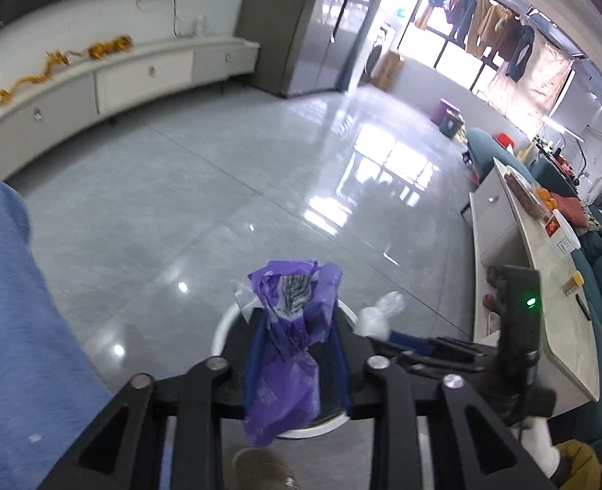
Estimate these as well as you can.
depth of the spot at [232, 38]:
132.0 cm
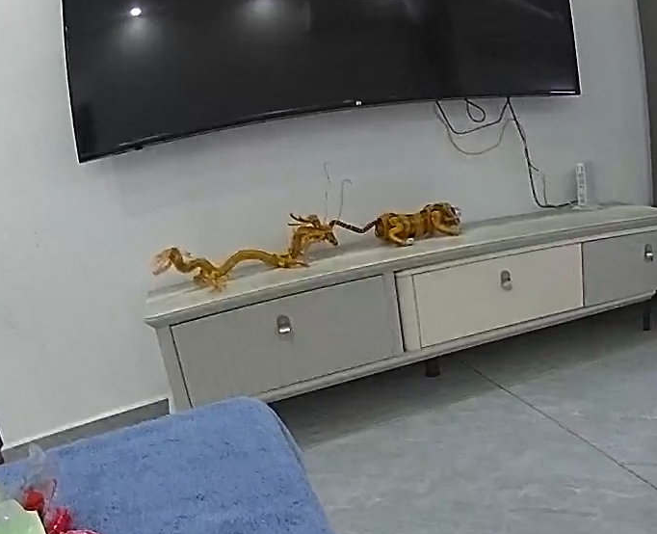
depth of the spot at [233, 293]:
148.3 cm
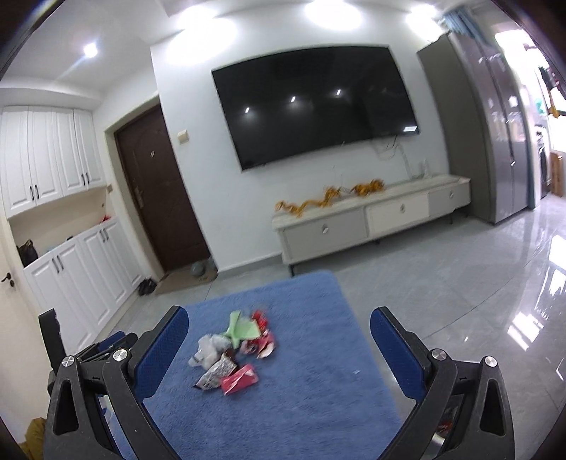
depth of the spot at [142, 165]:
206.5 cm
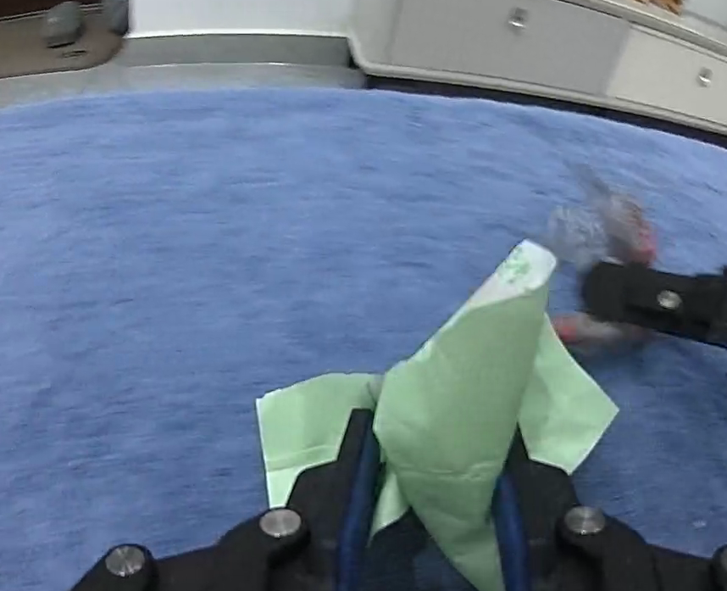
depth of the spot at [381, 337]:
17.1 cm
